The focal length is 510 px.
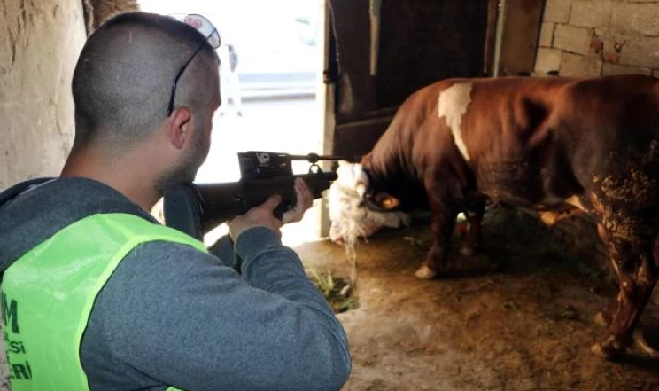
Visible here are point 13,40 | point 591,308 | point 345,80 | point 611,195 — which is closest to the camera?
point 13,40

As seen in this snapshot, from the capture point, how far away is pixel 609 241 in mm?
3403

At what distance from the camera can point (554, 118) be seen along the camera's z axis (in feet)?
11.7

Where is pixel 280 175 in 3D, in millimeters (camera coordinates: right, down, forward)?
(-160, -66, 1657)

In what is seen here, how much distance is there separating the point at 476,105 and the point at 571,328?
1847 mm

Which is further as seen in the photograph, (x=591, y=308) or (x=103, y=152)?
(x=591, y=308)

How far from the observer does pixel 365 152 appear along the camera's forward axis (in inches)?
217

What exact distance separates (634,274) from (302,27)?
1193 centimetres

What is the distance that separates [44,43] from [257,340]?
2.21 metres

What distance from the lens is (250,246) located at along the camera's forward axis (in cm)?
128

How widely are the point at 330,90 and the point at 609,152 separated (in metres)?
2.63

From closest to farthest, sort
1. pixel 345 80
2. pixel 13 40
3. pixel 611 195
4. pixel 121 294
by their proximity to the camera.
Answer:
pixel 121 294
pixel 13 40
pixel 611 195
pixel 345 80

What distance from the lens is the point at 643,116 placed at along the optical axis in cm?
318

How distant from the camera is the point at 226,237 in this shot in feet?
5.48

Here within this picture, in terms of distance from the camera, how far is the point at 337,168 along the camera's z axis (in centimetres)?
512

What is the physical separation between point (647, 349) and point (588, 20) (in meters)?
2.79

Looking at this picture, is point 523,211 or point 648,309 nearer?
point 648,309

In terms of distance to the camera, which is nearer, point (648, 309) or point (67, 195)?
point (67, 195)

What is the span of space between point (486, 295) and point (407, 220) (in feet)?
3.86

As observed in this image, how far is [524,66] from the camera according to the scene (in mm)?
5211

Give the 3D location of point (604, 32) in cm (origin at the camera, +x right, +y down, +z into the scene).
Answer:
(235, -139, 433)

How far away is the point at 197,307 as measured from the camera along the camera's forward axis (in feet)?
2.95

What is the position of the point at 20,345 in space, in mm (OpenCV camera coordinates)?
(-612, 297, 1007)
